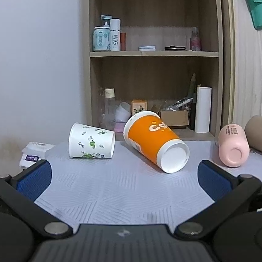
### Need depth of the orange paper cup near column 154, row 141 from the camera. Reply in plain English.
Maybe 40.7 centimeters.

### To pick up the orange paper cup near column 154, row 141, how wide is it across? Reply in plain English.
About 7.3 centimeters across.

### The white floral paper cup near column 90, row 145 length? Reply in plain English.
9.0 centimeters or so.

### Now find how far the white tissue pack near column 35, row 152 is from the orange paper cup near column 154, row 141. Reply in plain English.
It comes to 75.3 centimeters.

